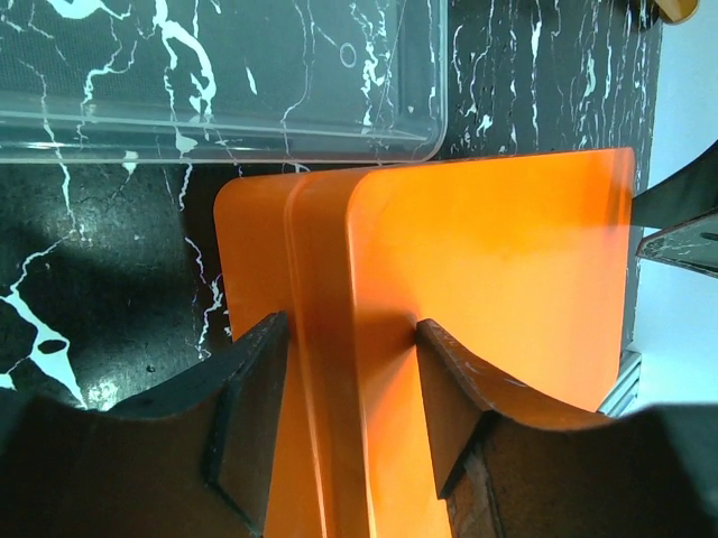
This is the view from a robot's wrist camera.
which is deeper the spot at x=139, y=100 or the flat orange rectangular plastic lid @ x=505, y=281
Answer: flat orange rectangular plastic lid @ x=505, y=281
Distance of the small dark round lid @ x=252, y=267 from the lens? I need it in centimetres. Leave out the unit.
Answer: no small dark round lid in this image
